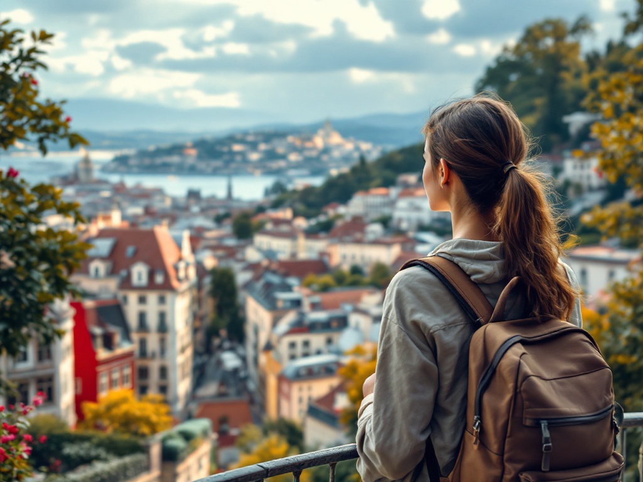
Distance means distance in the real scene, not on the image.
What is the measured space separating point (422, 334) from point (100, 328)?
27.4 metres

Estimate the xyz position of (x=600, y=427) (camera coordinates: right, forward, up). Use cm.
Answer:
(59, 153, -39)

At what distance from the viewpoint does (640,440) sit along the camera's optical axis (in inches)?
245

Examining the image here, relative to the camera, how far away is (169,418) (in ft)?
70.3

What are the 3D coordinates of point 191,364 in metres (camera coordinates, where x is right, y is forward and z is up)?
(-7.37, 41.06, -7.05)

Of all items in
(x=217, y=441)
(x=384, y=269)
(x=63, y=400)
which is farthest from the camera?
(x=384, y=269)

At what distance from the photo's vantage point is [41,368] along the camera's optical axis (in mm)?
20234

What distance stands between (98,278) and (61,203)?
33.2 metres

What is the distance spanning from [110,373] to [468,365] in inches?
1072

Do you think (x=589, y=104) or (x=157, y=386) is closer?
(x=589, y=104)

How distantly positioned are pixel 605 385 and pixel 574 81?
72993mm

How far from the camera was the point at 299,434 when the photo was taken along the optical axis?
32.6m

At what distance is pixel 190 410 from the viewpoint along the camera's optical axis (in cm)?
3775

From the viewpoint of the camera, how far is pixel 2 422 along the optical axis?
3197 millimetres

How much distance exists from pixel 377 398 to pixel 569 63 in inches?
2897

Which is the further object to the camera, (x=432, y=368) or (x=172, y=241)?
(x=172, y=241)

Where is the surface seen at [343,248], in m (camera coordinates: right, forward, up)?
(2.28, 73.81, -0.80)

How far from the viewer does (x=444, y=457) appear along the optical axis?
5.36 feet

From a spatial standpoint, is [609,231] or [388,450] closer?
[388,450]

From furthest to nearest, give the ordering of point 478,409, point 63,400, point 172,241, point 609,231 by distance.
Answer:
point 172,241 → point 63,400 → point 609,231 → point 478,409

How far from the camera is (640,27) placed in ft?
32.9

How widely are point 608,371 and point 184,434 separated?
1864 centimetres

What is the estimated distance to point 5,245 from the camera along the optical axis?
157 inches
